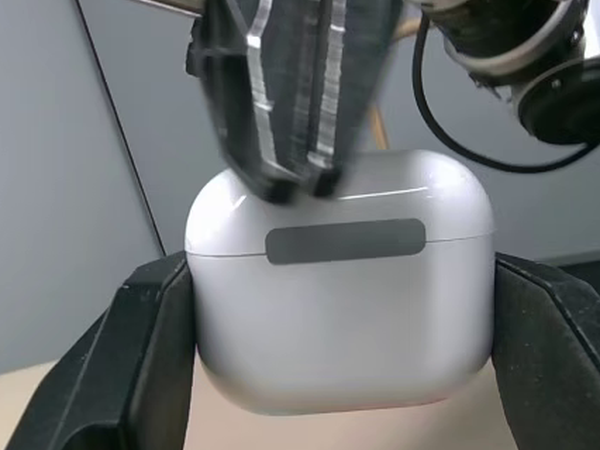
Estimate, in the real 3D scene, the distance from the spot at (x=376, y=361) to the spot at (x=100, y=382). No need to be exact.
4 cm
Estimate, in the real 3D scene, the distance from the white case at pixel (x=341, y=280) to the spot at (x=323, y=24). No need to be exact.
4 cm
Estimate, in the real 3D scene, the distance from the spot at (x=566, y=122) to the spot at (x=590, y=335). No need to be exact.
25 cm
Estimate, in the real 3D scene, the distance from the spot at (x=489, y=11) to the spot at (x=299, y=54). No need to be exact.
20 cm
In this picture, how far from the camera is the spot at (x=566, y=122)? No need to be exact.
29 cm
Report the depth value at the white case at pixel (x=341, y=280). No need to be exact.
9 cm
